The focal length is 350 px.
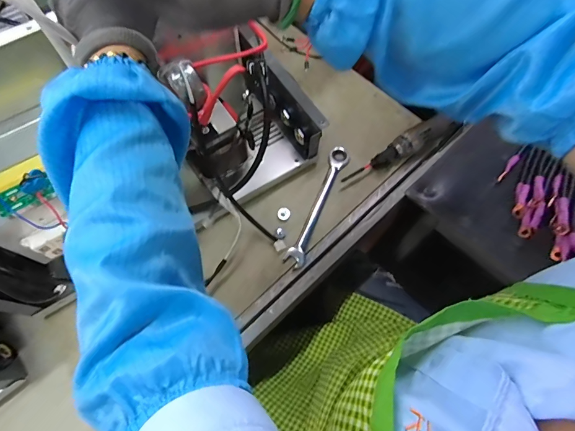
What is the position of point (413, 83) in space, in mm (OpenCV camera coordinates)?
(108, -114, 304)

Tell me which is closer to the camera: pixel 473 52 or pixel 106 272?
pixel 106 272

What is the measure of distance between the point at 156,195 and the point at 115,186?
0.029m

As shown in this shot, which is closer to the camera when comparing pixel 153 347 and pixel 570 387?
pixel 570 387

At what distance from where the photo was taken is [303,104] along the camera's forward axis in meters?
0.552

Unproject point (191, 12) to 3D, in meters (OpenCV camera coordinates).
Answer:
(-0.066, -0.141, 0.238)

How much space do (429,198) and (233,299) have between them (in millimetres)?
353

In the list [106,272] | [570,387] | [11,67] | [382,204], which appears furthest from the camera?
[382,204]

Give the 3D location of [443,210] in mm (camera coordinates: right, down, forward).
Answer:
(248, -8, 563)

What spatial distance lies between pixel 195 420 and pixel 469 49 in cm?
30.6

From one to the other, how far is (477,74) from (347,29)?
114 millimetres

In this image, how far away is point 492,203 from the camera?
579 mm

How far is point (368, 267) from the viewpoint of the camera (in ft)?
2.473

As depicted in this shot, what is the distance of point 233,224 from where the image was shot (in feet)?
1.890

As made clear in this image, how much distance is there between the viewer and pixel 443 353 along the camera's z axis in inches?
10.73

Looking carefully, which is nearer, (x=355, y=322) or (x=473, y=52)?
(x=473, y=52)

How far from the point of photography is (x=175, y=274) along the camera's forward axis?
0.256 m

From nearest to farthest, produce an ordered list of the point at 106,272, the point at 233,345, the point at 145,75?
the point at 106,272 < the point at 233,345 < the point at 145,75

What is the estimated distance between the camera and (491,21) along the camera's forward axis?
0.248m

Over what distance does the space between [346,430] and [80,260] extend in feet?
0.738

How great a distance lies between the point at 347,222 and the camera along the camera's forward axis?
569 mm

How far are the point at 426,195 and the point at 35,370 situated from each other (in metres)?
0.654

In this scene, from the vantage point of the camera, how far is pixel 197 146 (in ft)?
1.585
